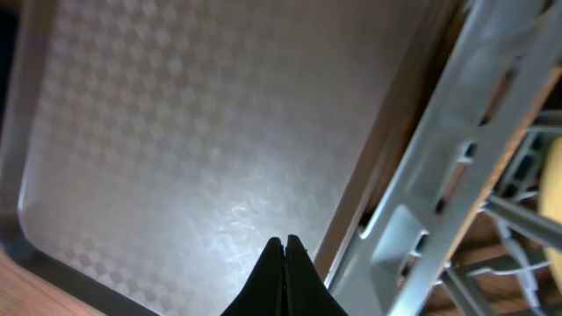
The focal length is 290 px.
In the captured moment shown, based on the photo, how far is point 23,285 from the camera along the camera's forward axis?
0.912 ft

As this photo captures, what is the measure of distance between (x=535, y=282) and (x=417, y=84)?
0.14 meters

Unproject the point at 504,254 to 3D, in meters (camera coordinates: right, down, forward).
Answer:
(0.145, 0.063, 0.180)

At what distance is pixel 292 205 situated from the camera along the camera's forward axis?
0.21 meters

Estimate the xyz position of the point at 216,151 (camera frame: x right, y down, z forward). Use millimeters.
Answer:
(-47, -4, 217)

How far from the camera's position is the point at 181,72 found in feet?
0.70

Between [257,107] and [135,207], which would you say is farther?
[135,207]

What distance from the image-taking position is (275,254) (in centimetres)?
7.9

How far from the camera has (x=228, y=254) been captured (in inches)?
8.89

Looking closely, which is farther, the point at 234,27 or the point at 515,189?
the point at 234,27

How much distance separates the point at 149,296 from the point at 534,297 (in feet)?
0.93

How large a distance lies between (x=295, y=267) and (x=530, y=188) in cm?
17.3

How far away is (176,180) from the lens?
0.746 feet

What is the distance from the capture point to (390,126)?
0.19 m

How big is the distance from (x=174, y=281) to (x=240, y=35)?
0.20 m

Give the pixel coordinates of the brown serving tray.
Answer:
[194, 132]

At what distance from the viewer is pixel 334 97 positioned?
0.638 feet
